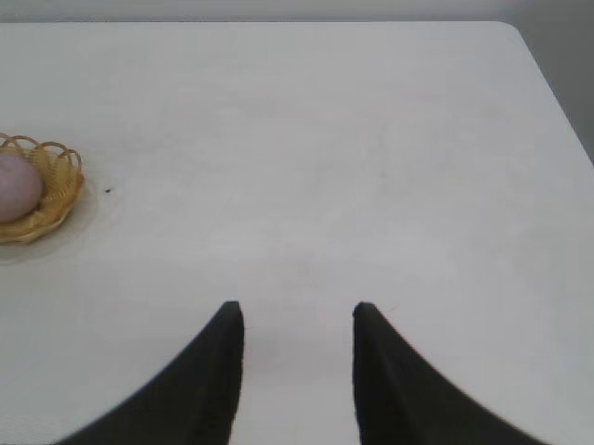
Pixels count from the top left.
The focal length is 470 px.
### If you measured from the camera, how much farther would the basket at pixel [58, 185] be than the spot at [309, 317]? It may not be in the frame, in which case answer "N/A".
2.2 inches

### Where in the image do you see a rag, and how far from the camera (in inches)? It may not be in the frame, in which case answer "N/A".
N/A

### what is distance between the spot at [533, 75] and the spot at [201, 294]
16.5 inches

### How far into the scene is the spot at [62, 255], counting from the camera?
14.6 inches

